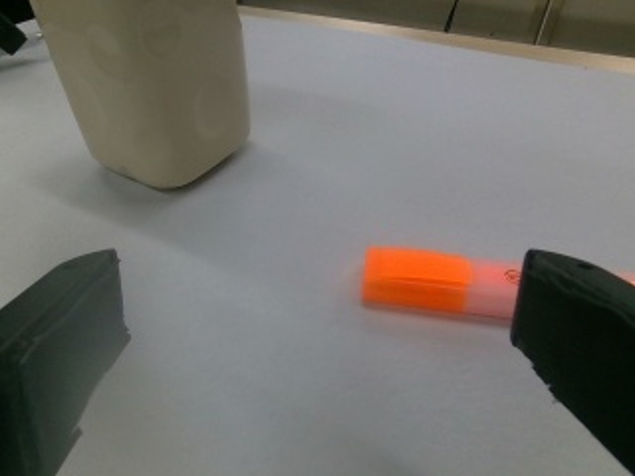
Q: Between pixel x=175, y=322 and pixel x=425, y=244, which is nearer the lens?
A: Pixel x=175, y=322
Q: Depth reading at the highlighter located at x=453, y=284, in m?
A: About 0.17 m
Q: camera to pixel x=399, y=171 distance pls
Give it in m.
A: About 0.25 m
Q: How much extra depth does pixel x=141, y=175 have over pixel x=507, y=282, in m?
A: About 0.05 m
